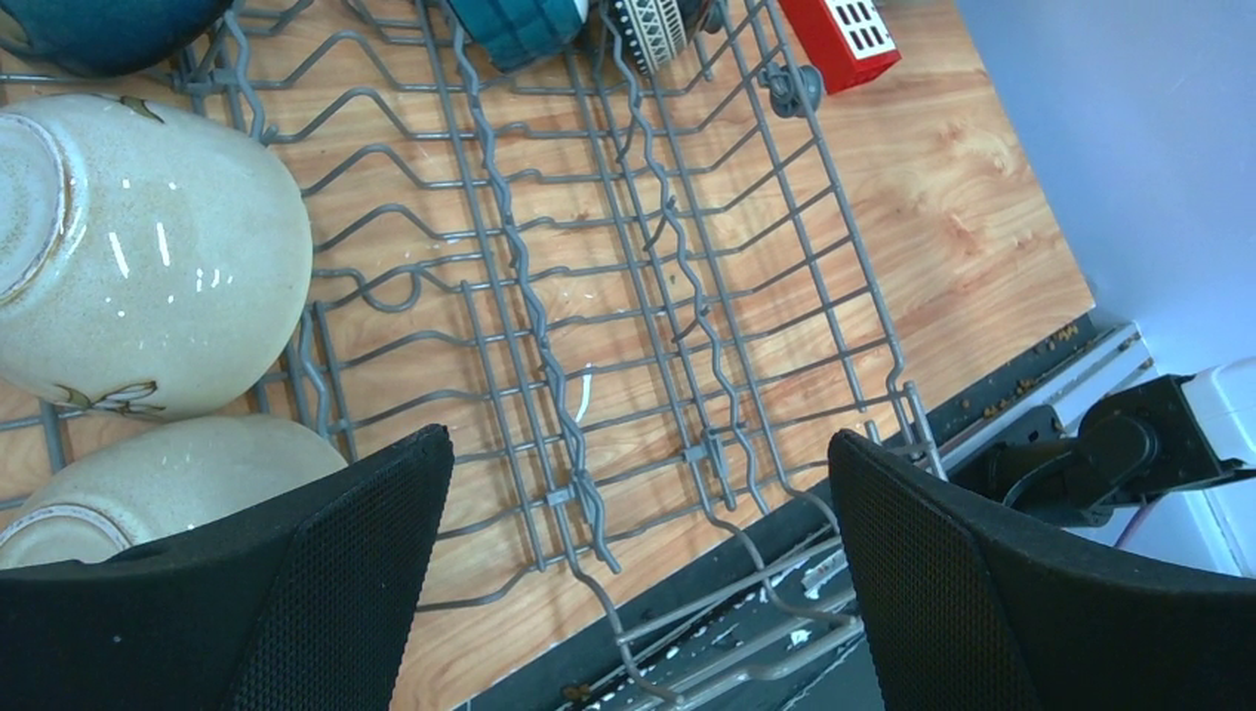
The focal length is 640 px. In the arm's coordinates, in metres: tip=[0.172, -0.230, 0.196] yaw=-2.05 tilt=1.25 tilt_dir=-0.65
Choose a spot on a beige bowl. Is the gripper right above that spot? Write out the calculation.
Beige bowl: pixel (159, 245)
Going straight down, the gripper lands at: (460, 510)
Offset right in the picture: about -0.120 m
Offset up in the picture: about 0.063 m
Picture right, in the arm's axes = (cos(yaw), sin(yaw)) = (cos(-2.05), sin(-2.05)) = (-0.461, -0.887)
Picture up, in the arm's axes = (-sin(yaw), cos(yaw)) = (0.887, -0.461)
Move = offset right * picture right + offset up * picture up = -0.120 * (-0.461, -0.887) + 0.063 * (0.887, -0.461) = (0.111, 0.077) m
New position = tip + move = (0.172, -0.230) + (0.111, 0.077) = (0.283, -0.153) m
Length of the move = sqrt(0.111^2 + 0.077^2) = 0.135 m
Lined up (within 0.02 m)? 0.135 >= 0.02, so no
